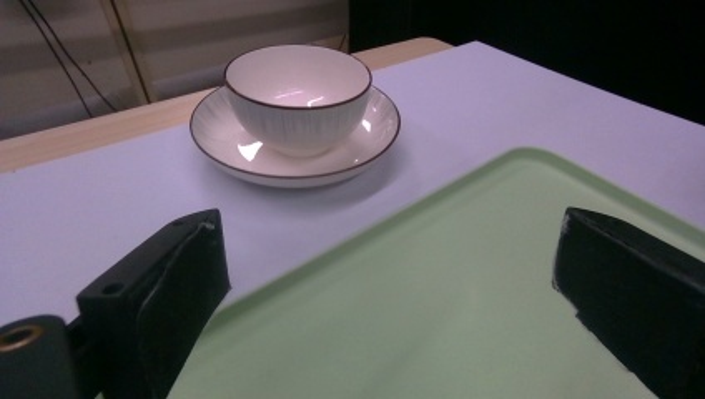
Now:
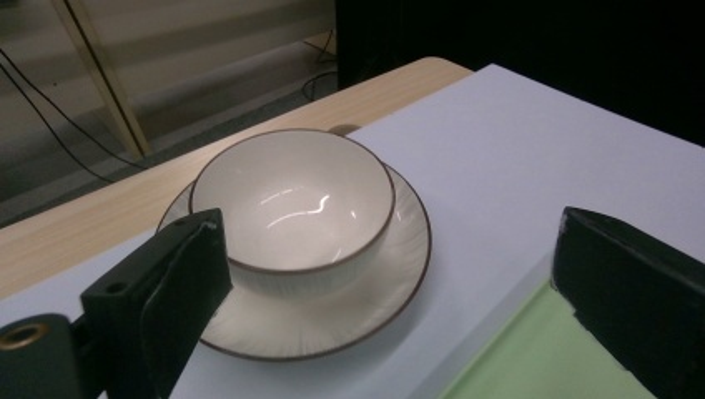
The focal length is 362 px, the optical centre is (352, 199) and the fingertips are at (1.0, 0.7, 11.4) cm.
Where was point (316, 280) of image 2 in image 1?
[310, 118]
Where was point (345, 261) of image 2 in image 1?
[329, 107]
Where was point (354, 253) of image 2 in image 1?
[336, 103]
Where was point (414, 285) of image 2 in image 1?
[385, 146]
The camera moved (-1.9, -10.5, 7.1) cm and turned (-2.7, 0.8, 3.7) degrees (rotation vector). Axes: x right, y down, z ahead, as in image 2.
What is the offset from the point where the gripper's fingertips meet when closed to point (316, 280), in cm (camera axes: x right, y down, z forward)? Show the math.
In image 1: (310, 118)
Lens distortion: small
Corrected for the turn = (310, 118) rotated by (2.7, -0.8, -3.7) degrees = (299, 103)
Shift in y = 103 - 280 = -177 px
Pixels from centre = 103 - 199 = -96 px
Depth = (focal length · move down - pixels from centre · move ahead) / shift = (362 · (-10.5) - (-96) · 7.1) / (-177) = (-3801 - (-681.6)) / (-177) = -3119.4 / (-177) = 17.6 cm
Right of the camera = (x - centre x) · depth / focal length = (316 - 352) · 17.6 / 362 = -1.8 cm
Down from the camera = (y - centre y) · depth / focal length = (280 - 199) · 17.6 / 362 = 3.9 cm
Offset = (right, down, depth) - fingertips = (-1.8, 3.9, 17.6) - (1.0, 0.7, 11.4) = (-2.8, 3.2, 6.2) cm
Between the fingers? no
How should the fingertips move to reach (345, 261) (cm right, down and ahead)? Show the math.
In image 1: (329, 107)
Lens distortion: small
Corrected for the turn = (329, 107) rotated by (2.7, -0.8, -3.7) degrees = (317, 90)
Shift in y = 90 - 261 = -171 px
Pixels from centre = 90 - 199 = -109 px
Depth = (focal length · move down - pixels from centre · move ahead) / shift = (362 · (-10.5) - (-109) · 7.1) / (-171) = (-3801 - (-773.9)) / (-171) = -3027.1 / (-171) = 17.7 cm
Right of the camera = (x - centre x) · depth / focal length = (345 - 352) · 17.7 / 362 = -0.3 cm
Down from the camera = (y - centre y) · depth / focal length = (261 - 199) · 17.7 / 362 = 3.0 cm
Offset = (right, down, depth) - fingertips = (-0.3, 3.0, 17.7) - (1.0, 0.7, 11.4) = (-1.3, 2.3, 6.3) cm
Between the fingers? no
